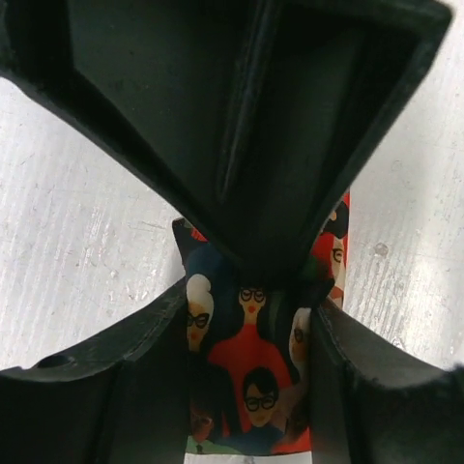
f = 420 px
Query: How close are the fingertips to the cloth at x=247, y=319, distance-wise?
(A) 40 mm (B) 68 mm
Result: (A)
